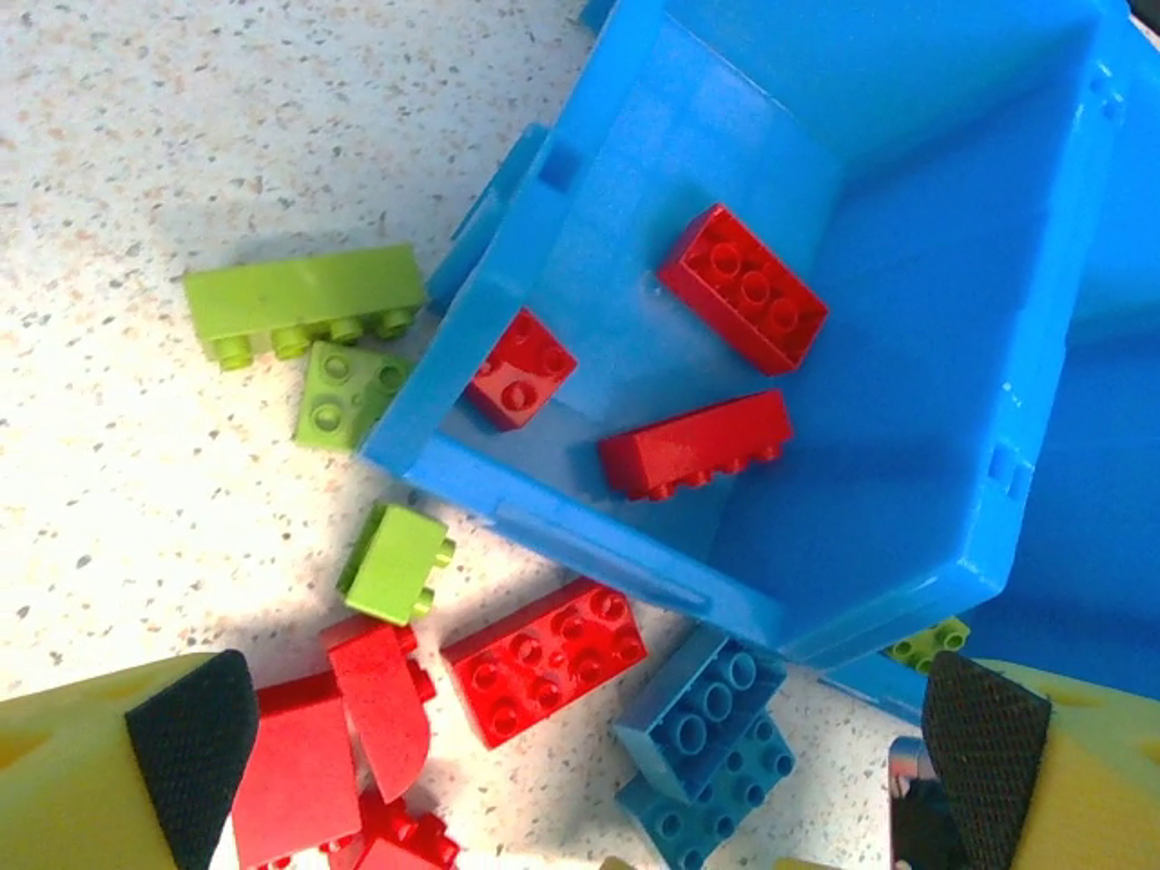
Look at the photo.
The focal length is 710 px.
1. Before the grasp: does the red lego seen at 727,276 fit within a 1 in grip aperture?
no
2. Before the grasp: does the lime brick seen at 336,298 fit within a 0.5 in grip aperture?
no
3. Can you tell how far the blue brick seen at 682,725 is from the camera? I need it in inches. Round it.
About 10 in.
4. How far does the lime brick seen at 336,298 sit from the red lego seen at 727,276? I need it in inches. Round it.
About 6 in, straight-line.
5. Need to know how long the red lego seen at 727,276 is before moving on. I need it in inches. Round it.
Roughly 3 in at its longest.
6. Of the red lego seen at 727,276 and the lime brick seen at 336,298, which lies nearer to the camera?
The closer one is the lime brick.
